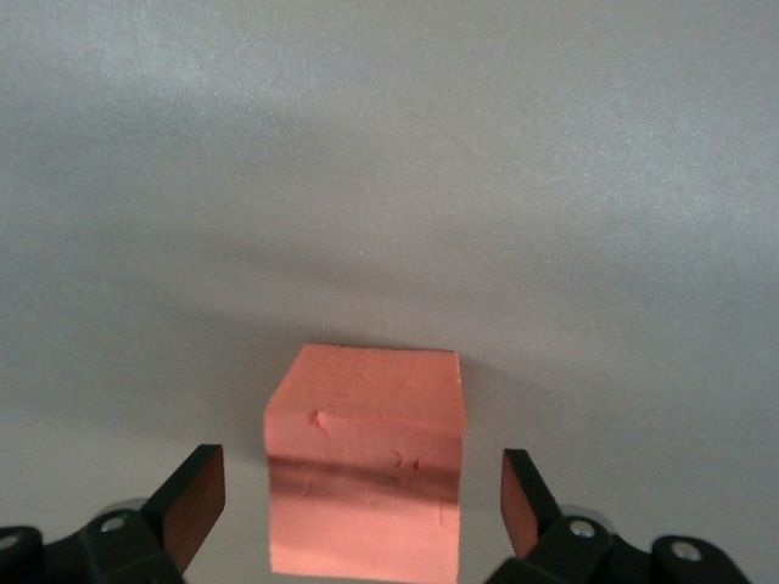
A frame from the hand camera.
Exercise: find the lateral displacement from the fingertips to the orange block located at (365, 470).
right: 0.1 inches

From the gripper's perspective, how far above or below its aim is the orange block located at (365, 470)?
up: 0.5 inches

